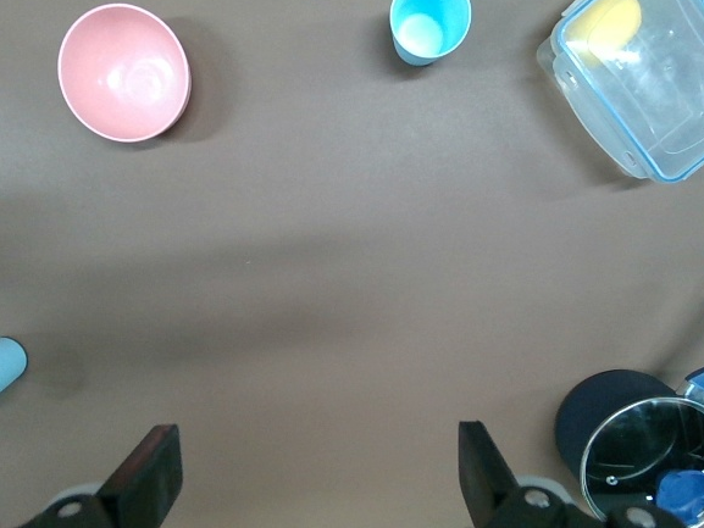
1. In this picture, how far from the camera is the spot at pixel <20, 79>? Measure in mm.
531 mm
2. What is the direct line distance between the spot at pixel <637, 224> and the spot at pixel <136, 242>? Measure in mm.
594 mm
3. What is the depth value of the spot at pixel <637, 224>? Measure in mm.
547 mm
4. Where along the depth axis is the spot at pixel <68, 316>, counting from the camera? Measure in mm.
585 mm
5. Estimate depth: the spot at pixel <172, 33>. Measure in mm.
468 mm
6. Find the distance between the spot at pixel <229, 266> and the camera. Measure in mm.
568 mm
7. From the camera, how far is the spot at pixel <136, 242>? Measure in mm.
565 mm
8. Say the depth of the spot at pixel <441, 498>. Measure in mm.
621 mm
